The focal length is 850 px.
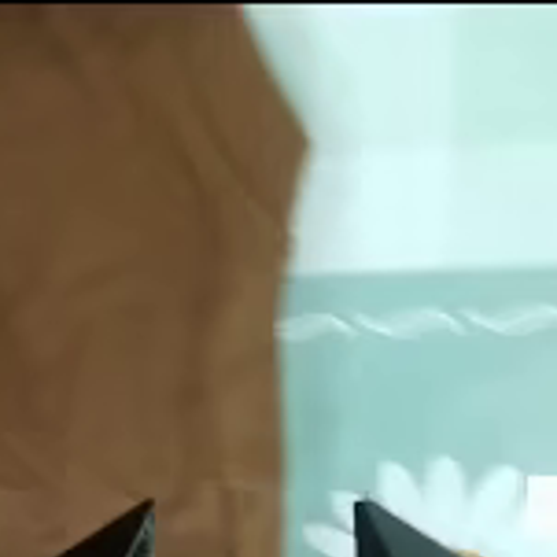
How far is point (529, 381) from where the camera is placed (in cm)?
29.8

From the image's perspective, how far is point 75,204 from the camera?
28.9 centimetres

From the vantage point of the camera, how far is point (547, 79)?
0.852 feet

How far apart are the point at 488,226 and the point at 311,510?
13.0 cm

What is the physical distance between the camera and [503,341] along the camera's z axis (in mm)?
293

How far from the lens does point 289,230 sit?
28.3 centimetres

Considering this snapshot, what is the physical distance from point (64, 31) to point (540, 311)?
0.179m

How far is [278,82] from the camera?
0.882 ft

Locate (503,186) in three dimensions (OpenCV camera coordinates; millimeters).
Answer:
(71, -29, 275)

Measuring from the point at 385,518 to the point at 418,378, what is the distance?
0.419ft

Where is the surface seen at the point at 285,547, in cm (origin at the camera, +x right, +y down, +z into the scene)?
(0.3, 10.9, 33.5)

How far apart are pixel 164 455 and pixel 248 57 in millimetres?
149

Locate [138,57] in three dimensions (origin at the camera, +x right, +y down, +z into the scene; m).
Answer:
(-0.043, -0.068, 0.268)

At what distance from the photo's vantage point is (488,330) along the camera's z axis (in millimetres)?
293

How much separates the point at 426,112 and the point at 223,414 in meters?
0.127

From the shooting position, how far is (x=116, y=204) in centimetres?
28.6

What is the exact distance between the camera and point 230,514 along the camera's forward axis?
0.325 metres

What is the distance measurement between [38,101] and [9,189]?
0.033 metres
